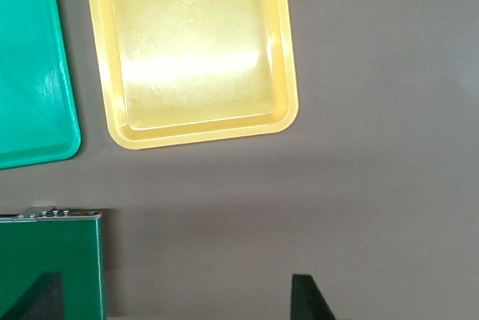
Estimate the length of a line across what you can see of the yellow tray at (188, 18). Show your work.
Real span: about 26.3 cm
Edges: (94, 27), (288, 6)
Apparent span = sqrt((288 - 94)^2 + (27 - 6)^2) = 195 px
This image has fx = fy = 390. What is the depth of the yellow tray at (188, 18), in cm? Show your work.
Depth = focal length * real span / apparent span = 390 * 26.3 / 195 = 52.6 cm
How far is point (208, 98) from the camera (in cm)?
56.0
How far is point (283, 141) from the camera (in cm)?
56.5
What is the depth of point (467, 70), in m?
0.557
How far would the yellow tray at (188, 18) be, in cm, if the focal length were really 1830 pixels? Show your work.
Depth = focal length * real span / apparent span = 1830 * 26.3 / 195 = 246.8 cm
